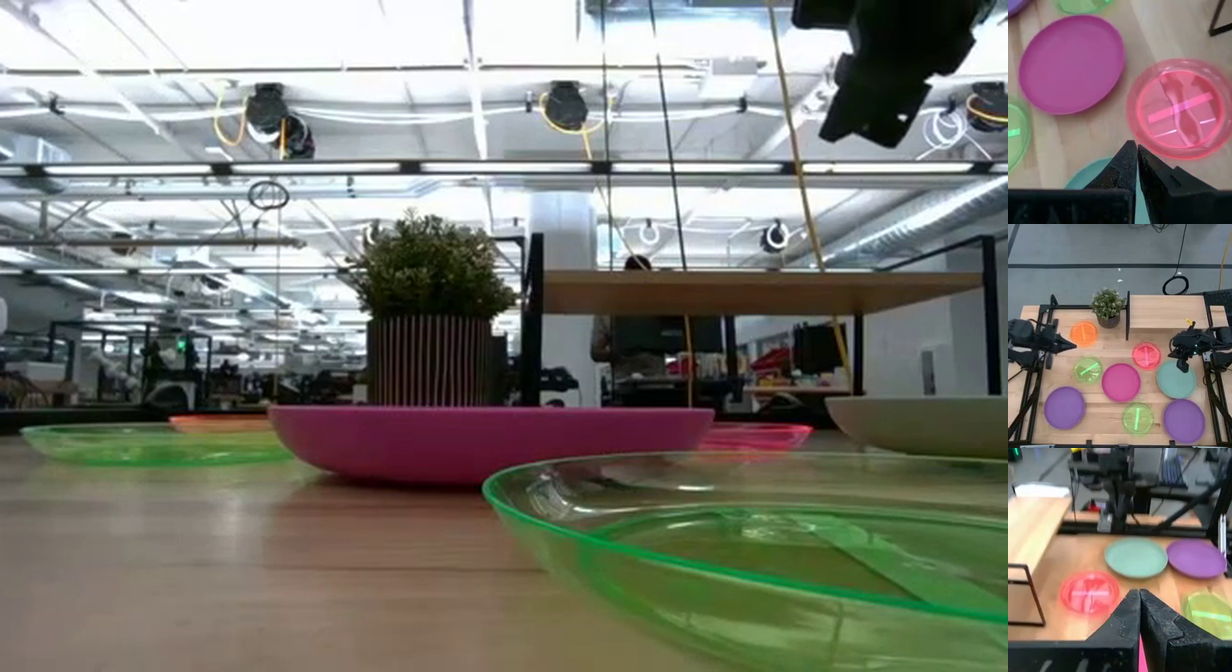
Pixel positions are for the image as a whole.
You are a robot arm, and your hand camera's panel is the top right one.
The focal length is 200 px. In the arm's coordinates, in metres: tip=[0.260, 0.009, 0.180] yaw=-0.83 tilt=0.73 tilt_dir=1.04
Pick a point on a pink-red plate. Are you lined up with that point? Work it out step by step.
Pink-red plate: at (1182, 109)
Going straight down, the gripper lands at: (1155, 168)
Offset right in the picture ≈ 0.045 m
Offset up in the picture ≈ 0.086 m
Picture right, in the arm's axes = (cos(yaw), sin(yaw)) = (cos(-0.83), sin(-0.83)) = (0.675, -0.738)
Picture up, in the arm's axes = (-sin(yaw), cos(yaw)) = (0.738, 0.675)
Move = offset right * picture right + offset up * picture up = 0.045 * (0.675, -0.738) + 0.086 * (0.738, 0.675) = (0.094, 0.025) m
Goal = tip + move = (0.260, 0.009) + (0.094, 0.025) = (0.354, 0.034) m
Length of the move = sqrt(0.094^2 + 0.025^2) = 0.097 m
Lined up (within 0.02 m)? 0.097 >= 0.02, so no
